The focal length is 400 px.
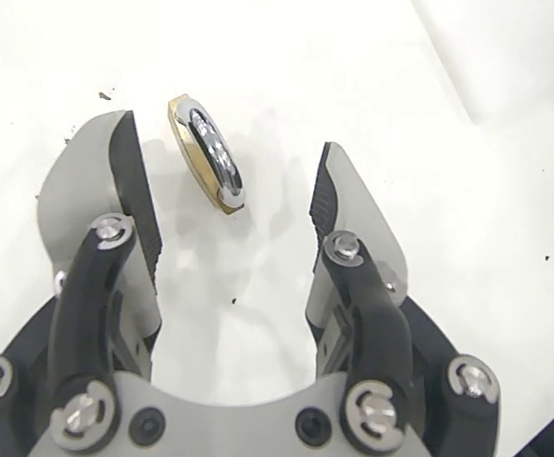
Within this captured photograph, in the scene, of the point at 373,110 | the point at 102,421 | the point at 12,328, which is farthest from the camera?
the point at 373,110

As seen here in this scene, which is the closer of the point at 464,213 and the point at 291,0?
the point at 291,0

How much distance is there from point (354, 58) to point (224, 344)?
0.140 metres

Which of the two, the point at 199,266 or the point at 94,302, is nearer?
the point at 94,302

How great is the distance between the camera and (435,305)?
204 mm

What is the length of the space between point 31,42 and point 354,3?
14.2 centimetres

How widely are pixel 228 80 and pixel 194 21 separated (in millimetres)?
30

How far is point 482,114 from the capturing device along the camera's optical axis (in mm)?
196

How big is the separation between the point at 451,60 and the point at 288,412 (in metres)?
0.182

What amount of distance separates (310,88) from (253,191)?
5.3cm

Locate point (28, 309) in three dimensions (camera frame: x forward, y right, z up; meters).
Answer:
(0.157, -0.100, -0.033)

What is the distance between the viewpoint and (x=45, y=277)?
0.156 meters

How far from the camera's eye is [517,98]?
20.0 cm

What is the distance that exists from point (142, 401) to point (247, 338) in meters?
0.119

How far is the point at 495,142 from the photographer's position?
0.658 ft

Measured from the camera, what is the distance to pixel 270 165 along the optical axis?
17.3 cm

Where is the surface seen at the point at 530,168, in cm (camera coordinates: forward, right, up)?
(20.8, 12.9, 3.0)

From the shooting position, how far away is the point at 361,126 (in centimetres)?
18.1

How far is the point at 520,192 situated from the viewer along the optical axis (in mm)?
209

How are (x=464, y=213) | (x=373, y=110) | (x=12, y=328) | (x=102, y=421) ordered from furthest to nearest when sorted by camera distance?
(x=464, y=213)
(x=373, y=110)
(x=12, y=328)
(x=102, y=421)

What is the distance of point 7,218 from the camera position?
149 millimetres

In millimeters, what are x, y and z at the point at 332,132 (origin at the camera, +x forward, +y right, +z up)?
(178, 25, 43)

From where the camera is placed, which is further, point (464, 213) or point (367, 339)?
point (464, 213)
